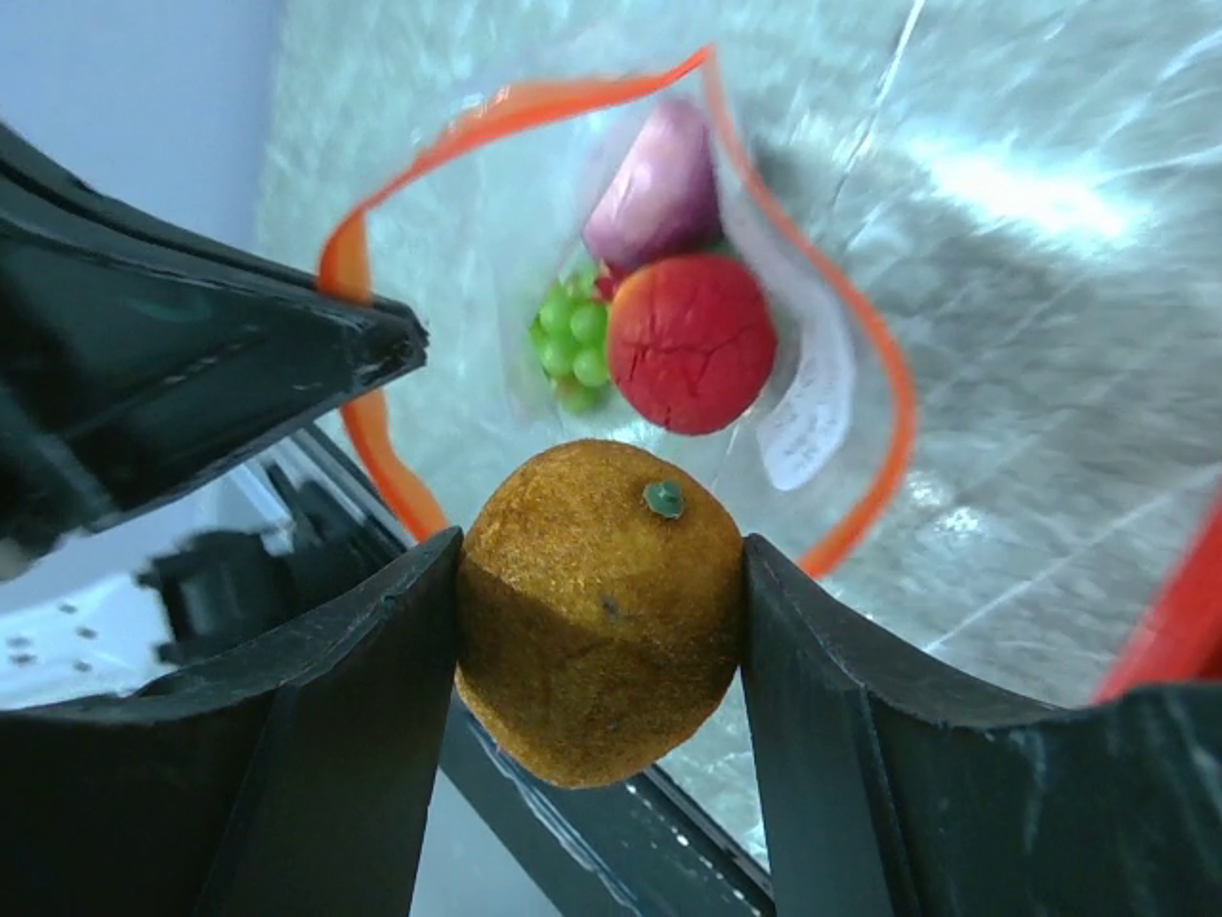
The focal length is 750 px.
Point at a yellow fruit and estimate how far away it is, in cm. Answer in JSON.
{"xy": [600, 602], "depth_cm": 12.0}
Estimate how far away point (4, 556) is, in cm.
14.8
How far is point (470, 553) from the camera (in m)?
0.13
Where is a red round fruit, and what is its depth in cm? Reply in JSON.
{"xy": [690, 325], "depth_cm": 26.9}
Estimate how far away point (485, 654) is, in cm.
12.8
